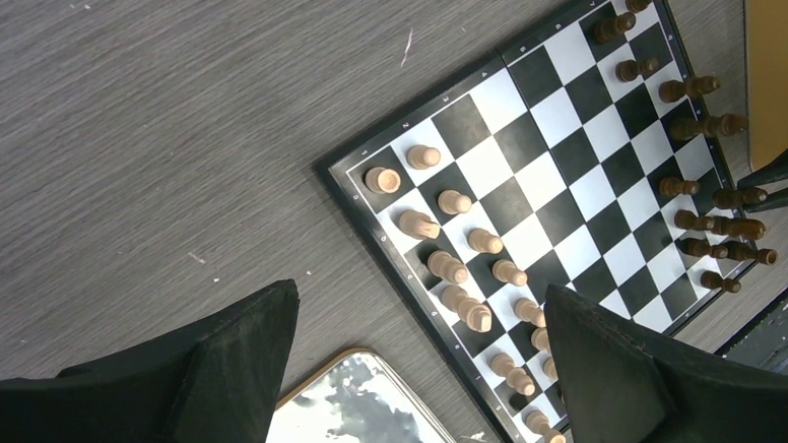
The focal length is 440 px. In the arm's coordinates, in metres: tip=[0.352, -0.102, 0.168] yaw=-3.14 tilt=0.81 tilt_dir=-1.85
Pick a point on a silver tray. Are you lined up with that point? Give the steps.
Silver tray: pixel (353, 430)
Going straight down, the gripper lands at: (356, 241)
Gap right in the image ≈ -0.004 m
Gap up in the image ≈ -0.135 m
Image right, in the arm's axes = (cos(yaw), sin(yaw)) = (cos(-3.14), sin(-3.14)) = (-1.000, -0.002)
Image up, in the arm's axes = (-sin(yaw), cos(yaw)) = (0.002, -1.000)
Move = gap right × image right + gap up × image up = -0.004 × (-1.000, -0.002) + (-0.135) × (0.002, -1.000) = (0.004, 0.135) m
Goal = tip + move = (0.352, -0.102) + (0.004, 0.135) = (0.356, 0.033) m
Distance to move = √(0.004² + 0.135²) = 0.135 m
Lined up (within 0.02 m)? 0.135 ≥ 0.02, so no
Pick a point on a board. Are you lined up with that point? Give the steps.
Board: pixel (561, 152)
Going straight down, the gripper lands at: (356, 241)
Gap right in the image ≈ 0.143 m
Gap up in the image ≈ 0.062 m
Image right, in the arm's axes = (cos(yaw), sin(yaw)) = (cos(-3.14), sin(-3.14)) = (-1.000, -0.002)
Image up, in the arm's axes = (-sin(yaw), cos(yaw)) = (0.002, -1.000)
Move = gap right × image right + gap up × image up = 0.143 × (-1.000, -0.002) + 0.062 × (0.002, -1.000) = (-0.143, -0.062) m
Goal = tip + move = (0.352, -0.102) + (-0.143, -0.062) = (0.209, -0.164) m
Distance to move = √((-0.143)² + (-0.062)²) = 0.156 m
Lined up (within 0.02 m)? 0.156 ≥ 0.02, so no
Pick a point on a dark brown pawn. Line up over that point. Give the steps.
Dark brown pawn: pixel (614, 25)
Going straight down, the gripper lands at: (356, 241)
Gap right in the image ≈ 0.169 m
Gap up in the image ≈ 0.145 m
Image right, in the arm's axes = (cos(yaw), sin(yaw)) = (cos(-3.14), sin(-3.14)) = (-1.000, -0.002)
Image up, in the arm's axes = (-sin(yaw), cos(yaw)) = (0.002, -1.000)
Move = gap right × image right + gap up × image up = 0.169 × (-1.000, -0.002) + 0.145 × (0.002, -1.000) = (-0.169, -0.145) m
Goal = tip + move = (0.352, -0.102) + (-0.169, -0.145) = (0.183, -0.247) m
Distance to move = √((-0.169)² + (-0.145)²) = 0.223 m
Lined up before moving (within 0.02 m)? 0.223 ≥ 0.02, so no
